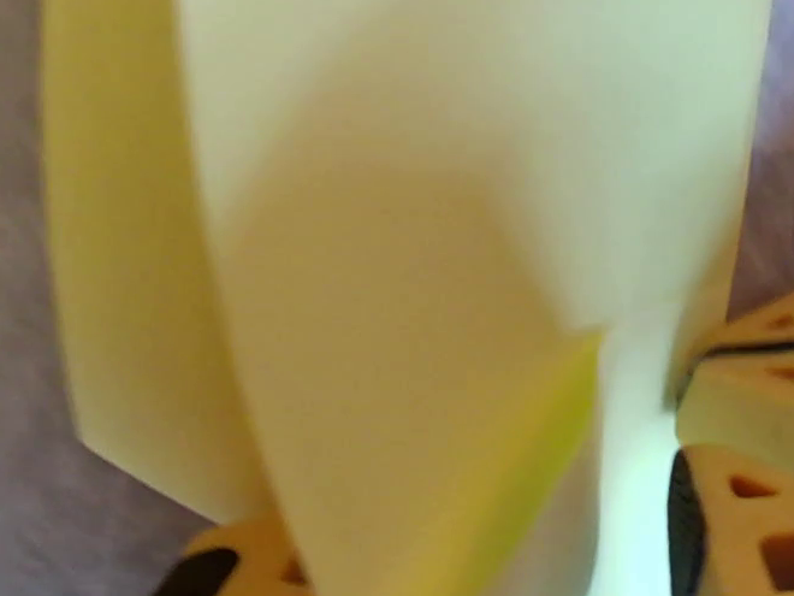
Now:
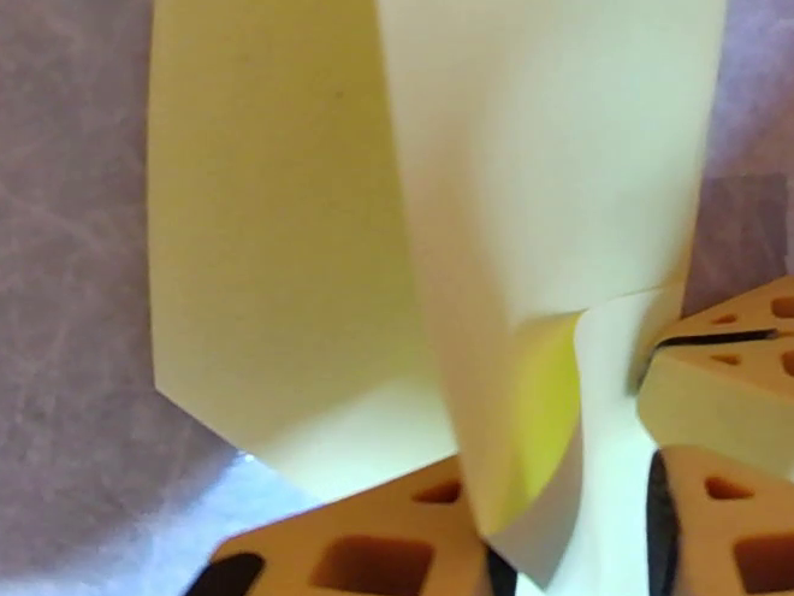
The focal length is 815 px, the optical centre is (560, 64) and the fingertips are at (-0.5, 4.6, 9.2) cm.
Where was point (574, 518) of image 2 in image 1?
[592, 566]
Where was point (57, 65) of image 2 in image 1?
out of view
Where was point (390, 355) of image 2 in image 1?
[373, 392]
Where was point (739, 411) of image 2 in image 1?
out of view
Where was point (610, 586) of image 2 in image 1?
out of view
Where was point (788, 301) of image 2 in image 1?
out of view
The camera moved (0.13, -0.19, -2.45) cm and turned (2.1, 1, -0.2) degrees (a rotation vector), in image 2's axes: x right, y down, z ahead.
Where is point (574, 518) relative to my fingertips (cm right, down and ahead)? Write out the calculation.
In image 1: (592, 566)
Lens distortion: too large to triangulate
Depth ≈ 10.9 cm
Right of the camera ≈ 0.2 cm
Down from the camera ≈ 6.9 cm
From the fingertips = (right, down, depth) - fingertips = (0.2, 6.9, 10.9) - (-0.5, 4.6, 9.2) = (0.7, 2.3, 1.7) cm
Between the fingers? no
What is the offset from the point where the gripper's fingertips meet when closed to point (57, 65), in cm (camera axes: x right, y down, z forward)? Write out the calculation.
In image 1: out of view, so can't triangulate
Depth ≈ 7.7 cm
Right of the camera ≈ -5.6 cm
Down from the camera ≈ 0.0 cm
From the fingertips = (right, down, depth) - fingertips = (-5.6, 0.0, 7.7) - (-0.5, 4.6, 9.2) = (-5.1, -4.6, -1.5) cm
Between the fingers? no
